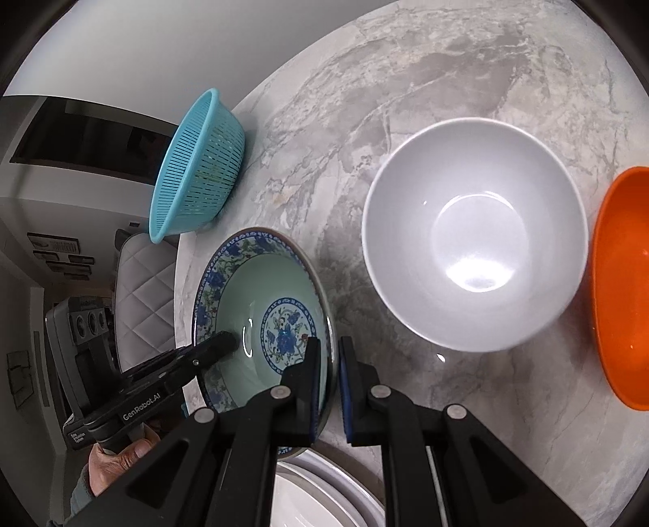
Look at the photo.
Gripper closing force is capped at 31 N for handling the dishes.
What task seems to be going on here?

The gripper seems to be picking up or placing a bowl on the table.

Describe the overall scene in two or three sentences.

A black gripper reaches over a grey marbled tabletop holding several bowls and other dishes, along with a light blue basket. A person's hand and another black device are visible at the left, with a grey quilted chair and a wall with framed pictures behind. The view appears turned on its side.

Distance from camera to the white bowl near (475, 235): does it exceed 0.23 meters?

no

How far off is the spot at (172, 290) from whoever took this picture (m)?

0.654

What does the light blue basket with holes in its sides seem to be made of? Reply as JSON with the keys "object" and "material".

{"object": "light blue basket", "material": "plastic"}

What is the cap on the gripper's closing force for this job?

31 N

